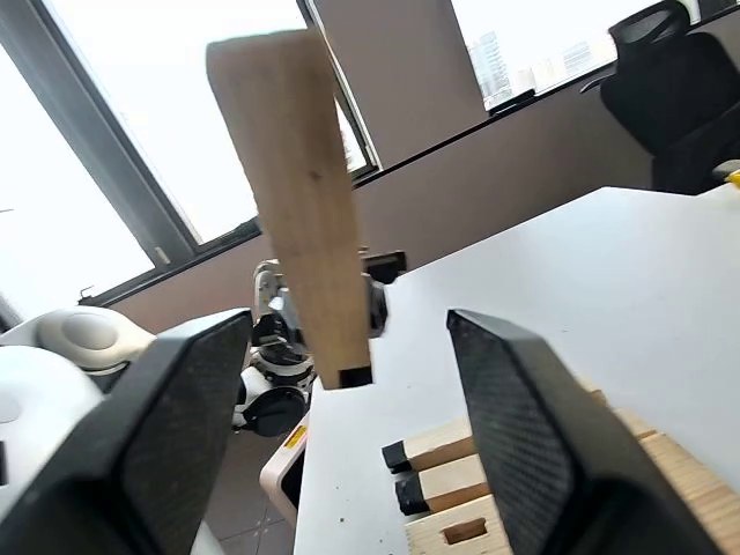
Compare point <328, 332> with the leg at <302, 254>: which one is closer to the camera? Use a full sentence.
Between point <328, 332> and the leg at <302, 254>, the one that comes first in depth is the leg at <302, 254>.
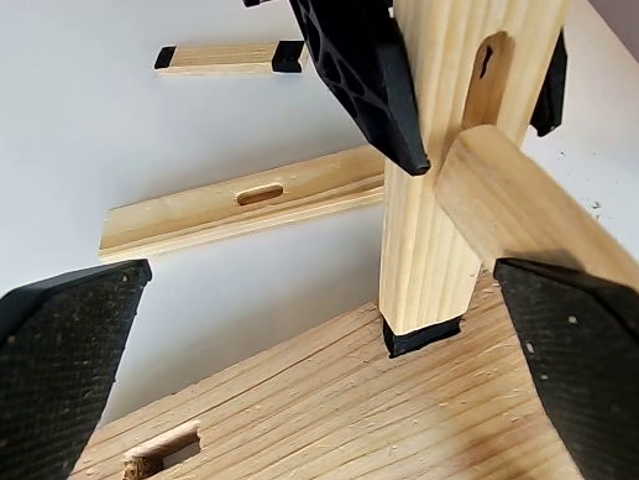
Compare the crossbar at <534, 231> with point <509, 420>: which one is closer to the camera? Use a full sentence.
Between the crossbar at <534, 231> and point <509, 420>, the one that comes first in depth is the crossbar at <534, 231>.
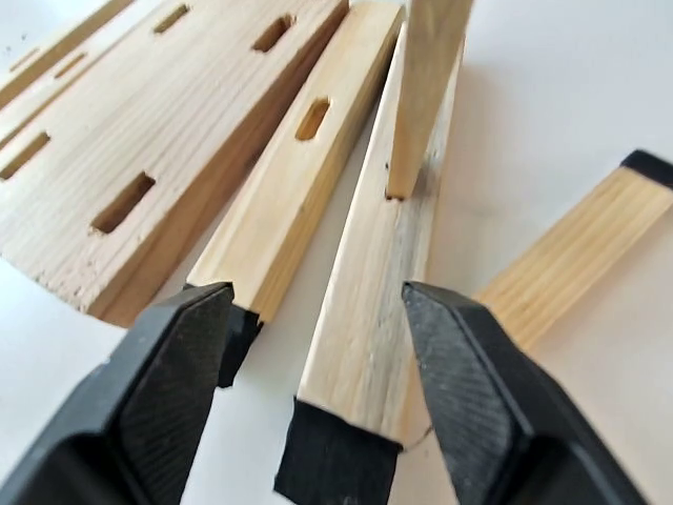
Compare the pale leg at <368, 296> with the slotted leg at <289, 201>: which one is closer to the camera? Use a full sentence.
Between the pale leg at <368, 296> and the slotted leg at <289, 201>, the one that comes first in depth is the pale leg.
